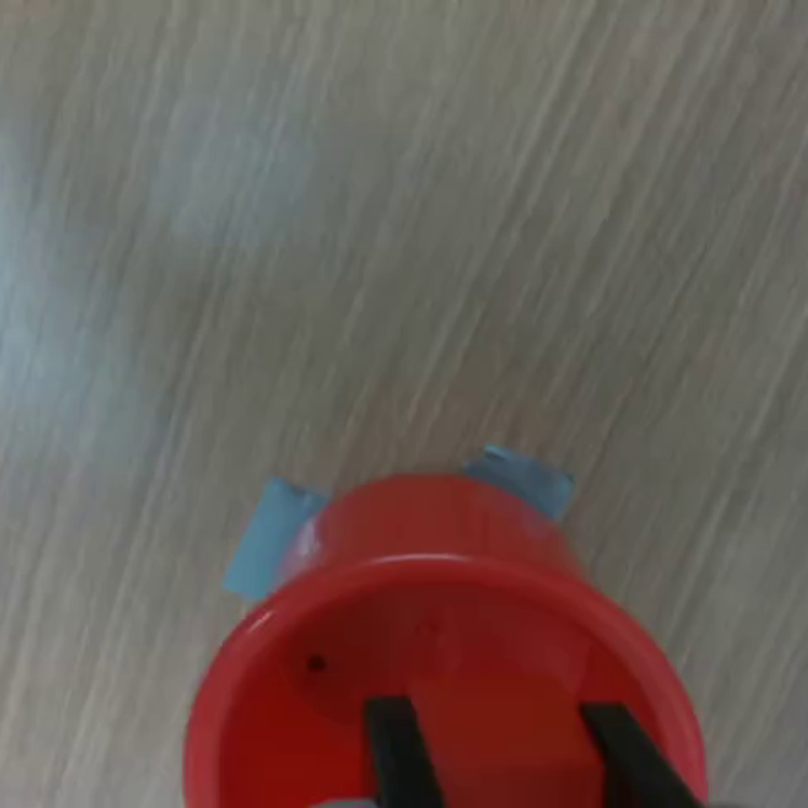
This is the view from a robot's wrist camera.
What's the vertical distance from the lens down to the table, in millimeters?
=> 243 millimeters
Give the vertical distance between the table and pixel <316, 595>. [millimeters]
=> 72 millimeters
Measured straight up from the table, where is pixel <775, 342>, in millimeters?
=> 0 millimeters
